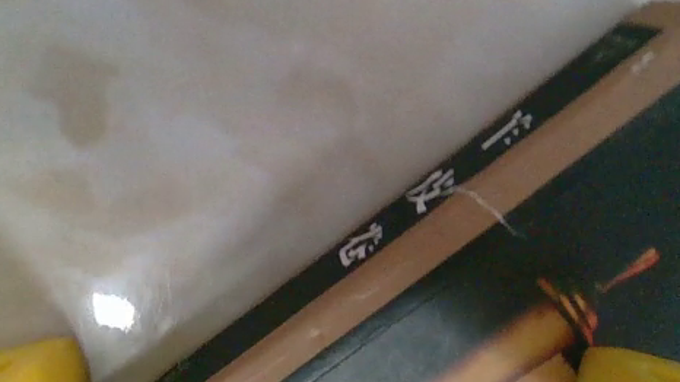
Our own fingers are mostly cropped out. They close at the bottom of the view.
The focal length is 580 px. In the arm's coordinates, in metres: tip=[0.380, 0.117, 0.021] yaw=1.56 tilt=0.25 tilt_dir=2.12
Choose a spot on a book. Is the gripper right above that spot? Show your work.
Book: pixel (569, 293)
Going straight down, the gripper lands at: (330, 374)
Gap right in the image: about 0.035 m
Gap up in the image: about 0.016 m
Image right, in the arm's axes = (cos(yaw), sin(yaw)) = (cos(1.56), sin(1.56)) = (0.011, 1.000)
Image up, in the arm's axes = (-sin(yaw), cos(yaw)) = (-1.000, 0.011)
Move = gap right * image right + gap up * image up = 0.035 * (0.011, 1.000) + 0.016 * (-1.000, 0.011) = (-0.016, 0.035) m
New position = tip + move = (0.380, 0.117) + (-0.016, 0.035) = (0.364, 0.152) m
Distance to move = sqrt((-0.016)^2 + 0.035^2) = 0.038 m
Lined up (within 0.02 m)? 0.038 >= 0.02, so no
